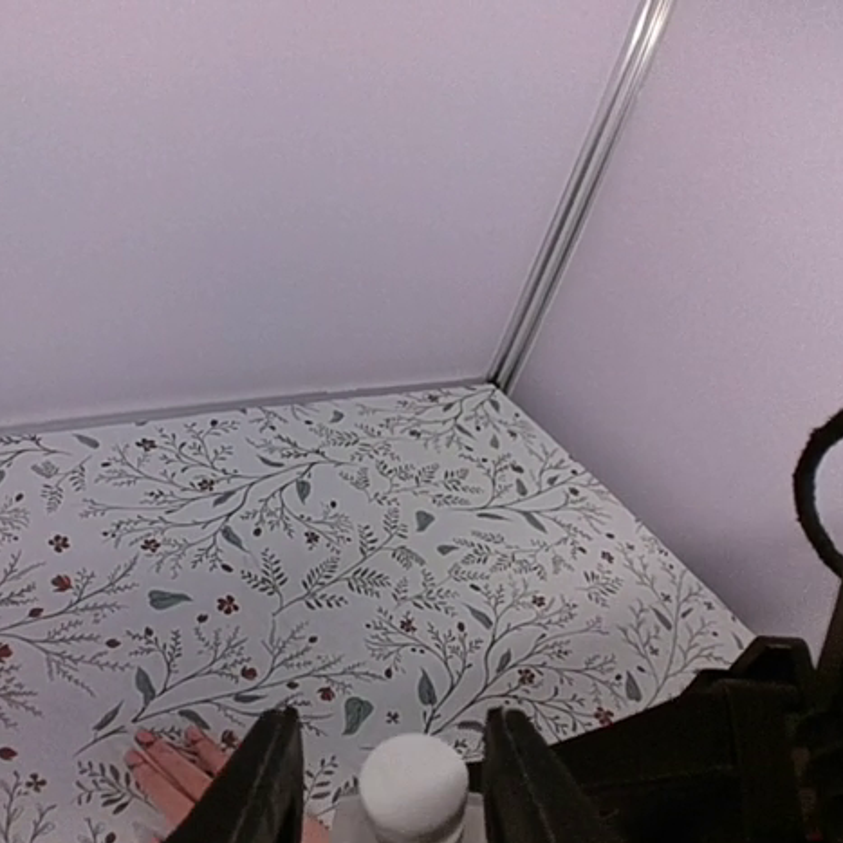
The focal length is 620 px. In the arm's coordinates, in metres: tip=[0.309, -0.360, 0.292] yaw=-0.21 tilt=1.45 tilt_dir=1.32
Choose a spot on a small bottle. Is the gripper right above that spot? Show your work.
Small bottle: pixel (410, 813)
Going straight down, the gripper lands: below the image
Offset right in the image ≈ 0.000 m
Offset up in the image ≈ -0.017 m, ignoring height (the point only appears above the landing spot because of the viewpoint)
Image right, in the arm's axes = (cos(yaw), sin(yaw)) = (cos(-0.21), sin(-0.21)) = (0.978, -0.208)
Image up, in the arm's axes = (-sin(yaw), cos(yaw)) = (0.208, 0.978)
Move = offset right · image right + offset up · image up = 0.000 · (0.978, -0.208) + (-0.017) · (0.208, 0.978) = (-0.004, -0.017) m
Goal = tip + move = (0.309, -0.360) + (-0.004, -0.017) = (0.305, -0.377) m
Length of the move = √((-0.004)² + (-0.017)²) = 0.017 m
Lined up (within 0.02 m)? 0.017 < 0.02, so yes
